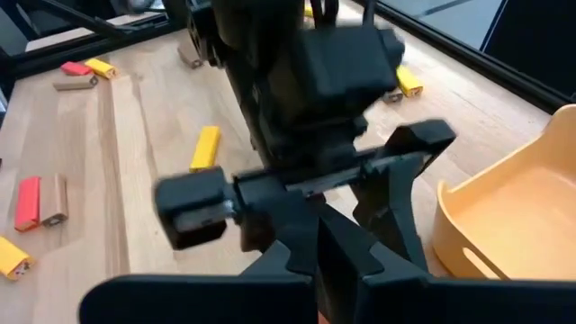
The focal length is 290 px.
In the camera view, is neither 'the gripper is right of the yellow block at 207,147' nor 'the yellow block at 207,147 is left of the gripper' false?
yes

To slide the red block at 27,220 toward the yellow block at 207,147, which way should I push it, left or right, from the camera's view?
right

